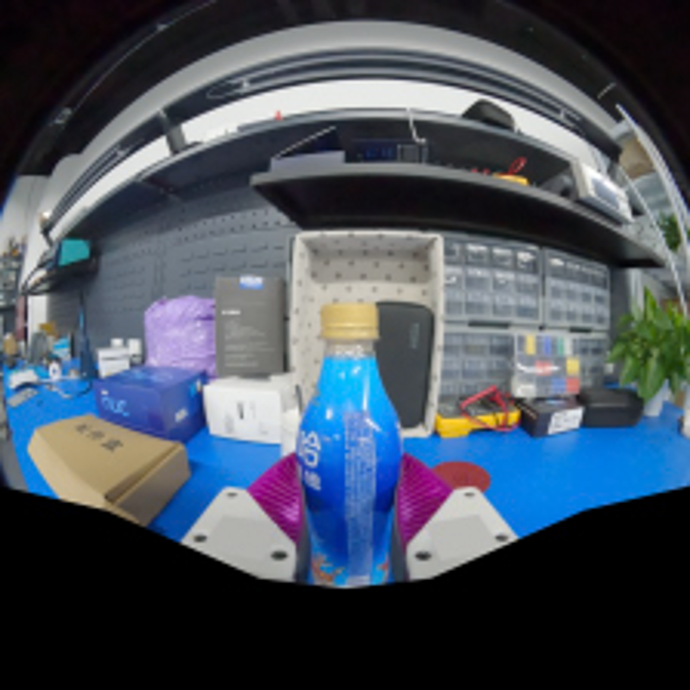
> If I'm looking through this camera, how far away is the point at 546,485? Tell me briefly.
I'd estimate 24.6 cm.
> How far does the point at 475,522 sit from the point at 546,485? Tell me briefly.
About 32.4 cm, straight-line.
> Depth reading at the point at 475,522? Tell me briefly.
Roughly 6.5 cm from the viewpoint.
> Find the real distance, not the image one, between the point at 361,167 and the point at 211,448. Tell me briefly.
About 51.9 cm apart.
